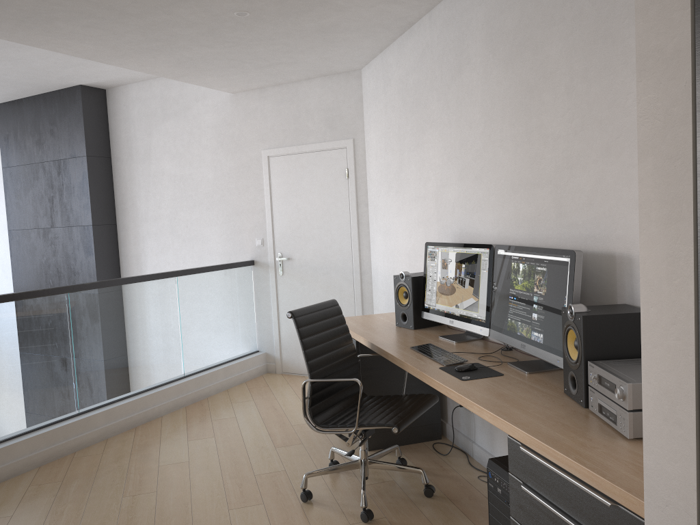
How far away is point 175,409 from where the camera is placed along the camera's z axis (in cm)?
482

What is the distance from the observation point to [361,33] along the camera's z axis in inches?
162

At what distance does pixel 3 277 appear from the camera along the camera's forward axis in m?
7.86

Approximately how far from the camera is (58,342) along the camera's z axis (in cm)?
405

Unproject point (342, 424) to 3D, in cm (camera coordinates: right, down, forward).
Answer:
(-4, 80, 297)

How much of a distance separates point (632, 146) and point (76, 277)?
604 cm

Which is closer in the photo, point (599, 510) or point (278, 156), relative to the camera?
point (599, 510)

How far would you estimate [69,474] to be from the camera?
367cm

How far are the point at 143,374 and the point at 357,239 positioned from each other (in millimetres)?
2061

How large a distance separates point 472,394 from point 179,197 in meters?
4.66

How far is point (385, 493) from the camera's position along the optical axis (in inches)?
126

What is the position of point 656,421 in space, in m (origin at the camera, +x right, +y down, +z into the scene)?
(0.69, 0.36, 1.36)

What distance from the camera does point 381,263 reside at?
4993 millimetres

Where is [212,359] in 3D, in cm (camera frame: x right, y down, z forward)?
(-121, 86, 536)

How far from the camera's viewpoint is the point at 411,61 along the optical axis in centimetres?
407

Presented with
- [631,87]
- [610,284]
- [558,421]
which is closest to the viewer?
[558,421]

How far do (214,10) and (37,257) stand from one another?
4.64 m

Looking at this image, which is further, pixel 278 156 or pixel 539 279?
pixel 278 156

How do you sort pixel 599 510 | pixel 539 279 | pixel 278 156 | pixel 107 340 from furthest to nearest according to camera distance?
1. pixel 278 156
2. pixel 107 340
3. pixel 539 279
4. pixel 599 510

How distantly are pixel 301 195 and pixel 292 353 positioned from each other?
1.48m

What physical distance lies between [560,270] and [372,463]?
150 centimetres

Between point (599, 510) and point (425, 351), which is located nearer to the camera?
point (599, 510)

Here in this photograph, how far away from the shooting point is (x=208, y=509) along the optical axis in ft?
10.2
